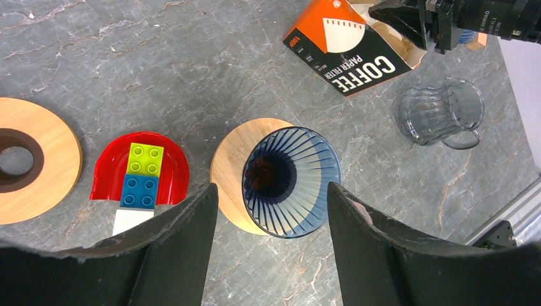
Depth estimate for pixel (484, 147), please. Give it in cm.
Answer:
approx. 56.9 cm
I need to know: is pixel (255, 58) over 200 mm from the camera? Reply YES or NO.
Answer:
YES
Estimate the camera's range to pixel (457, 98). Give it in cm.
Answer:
approx. 42.0 cm
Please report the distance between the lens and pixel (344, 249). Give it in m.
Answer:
approx. 0.110 m
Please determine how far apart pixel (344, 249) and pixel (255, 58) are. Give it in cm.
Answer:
approx. 32.8 cm
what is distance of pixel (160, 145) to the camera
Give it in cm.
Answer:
approx. 30.8 cm
